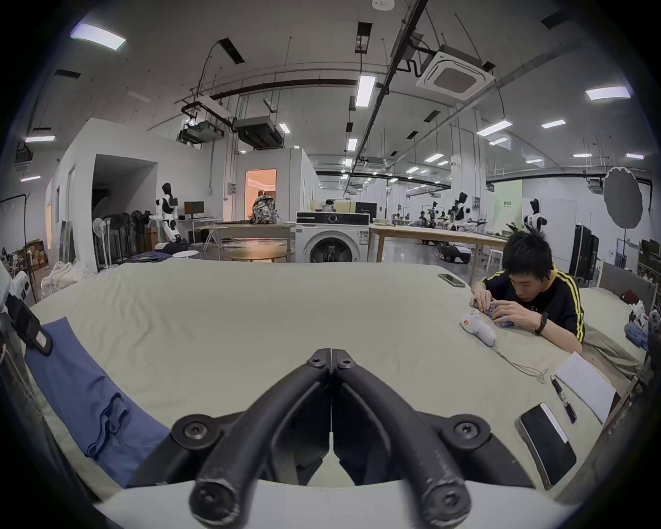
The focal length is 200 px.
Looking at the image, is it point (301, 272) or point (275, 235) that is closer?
point (301, 272)

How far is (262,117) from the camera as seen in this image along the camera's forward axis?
164.44 inches

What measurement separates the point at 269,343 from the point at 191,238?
19.316 feet

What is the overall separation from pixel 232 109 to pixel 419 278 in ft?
22.93

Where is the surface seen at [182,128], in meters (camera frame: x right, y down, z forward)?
(-4.454, -4.100, 3.783)

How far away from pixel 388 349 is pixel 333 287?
37.8 centimetres

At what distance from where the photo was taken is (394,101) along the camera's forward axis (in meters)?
5.10

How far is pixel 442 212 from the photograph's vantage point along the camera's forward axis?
6106 mm

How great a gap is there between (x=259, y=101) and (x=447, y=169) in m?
8.18

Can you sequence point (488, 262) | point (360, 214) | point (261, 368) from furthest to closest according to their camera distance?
point (488, 262) > point (360, 214) > point (261, 368)

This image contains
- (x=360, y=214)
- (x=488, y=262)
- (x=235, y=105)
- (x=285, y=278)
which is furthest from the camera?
(x=235, y=105)

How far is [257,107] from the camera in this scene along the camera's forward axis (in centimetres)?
545.5

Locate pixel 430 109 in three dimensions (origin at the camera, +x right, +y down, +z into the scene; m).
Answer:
(3.722, -5.779, 5.156)

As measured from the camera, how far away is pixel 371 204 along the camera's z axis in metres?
7.81

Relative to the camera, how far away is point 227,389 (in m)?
0.25

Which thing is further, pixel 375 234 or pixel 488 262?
pixel 488 262

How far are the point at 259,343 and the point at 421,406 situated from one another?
1.112ft

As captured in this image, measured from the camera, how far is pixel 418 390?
0.27m

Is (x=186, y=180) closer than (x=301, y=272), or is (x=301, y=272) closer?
(x=301, y=272)

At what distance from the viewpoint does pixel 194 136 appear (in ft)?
13.50

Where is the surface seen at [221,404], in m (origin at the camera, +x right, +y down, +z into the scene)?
(-0.169, 0.216, 0.221)

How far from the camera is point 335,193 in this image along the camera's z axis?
26.080ft

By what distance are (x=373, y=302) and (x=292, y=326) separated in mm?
277
